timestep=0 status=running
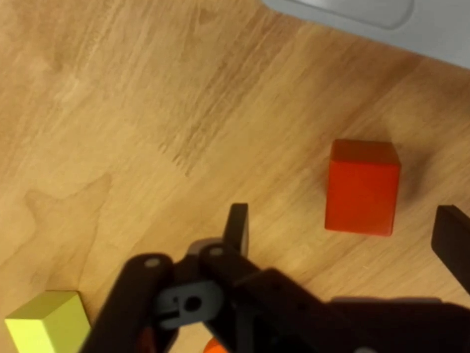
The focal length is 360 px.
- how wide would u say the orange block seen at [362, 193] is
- roughly 2.7 centimetres
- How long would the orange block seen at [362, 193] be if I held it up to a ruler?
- roughly 4.3 centimetres
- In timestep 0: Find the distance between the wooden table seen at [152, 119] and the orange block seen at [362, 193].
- roughly 11.5 centimetres
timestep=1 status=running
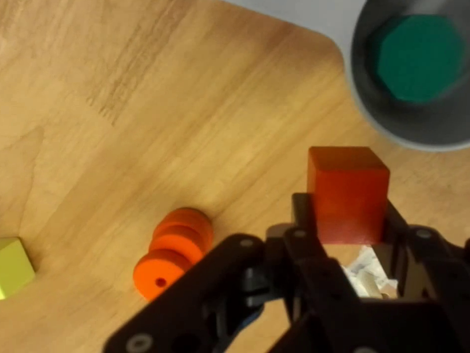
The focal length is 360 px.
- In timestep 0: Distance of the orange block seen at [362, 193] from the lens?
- roughly 14.7 centimetres
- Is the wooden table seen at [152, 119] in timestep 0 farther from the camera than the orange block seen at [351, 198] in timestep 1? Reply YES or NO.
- YES
